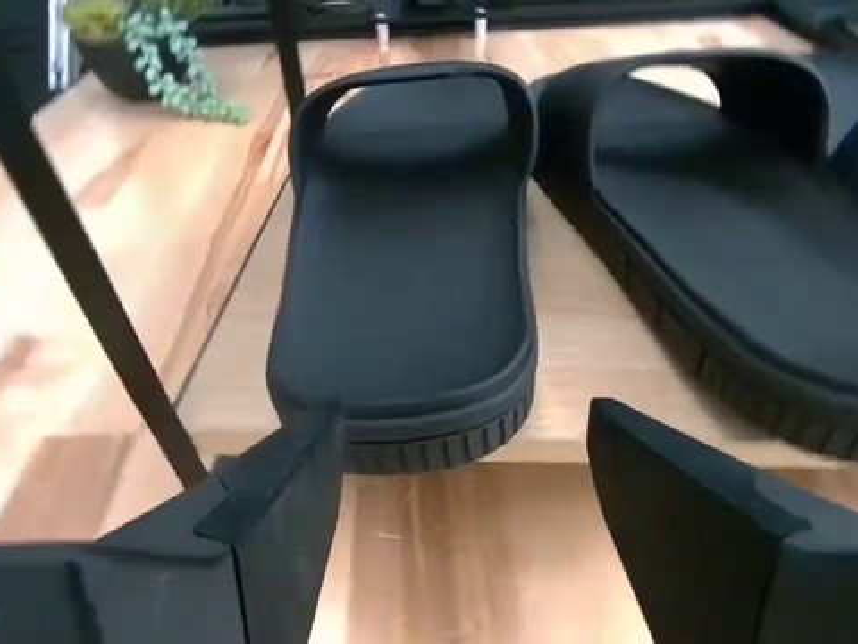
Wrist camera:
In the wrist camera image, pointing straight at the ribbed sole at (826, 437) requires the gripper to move down.
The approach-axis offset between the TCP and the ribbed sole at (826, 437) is three centimetres.
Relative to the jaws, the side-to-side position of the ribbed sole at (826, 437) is nine centimetres to the right.
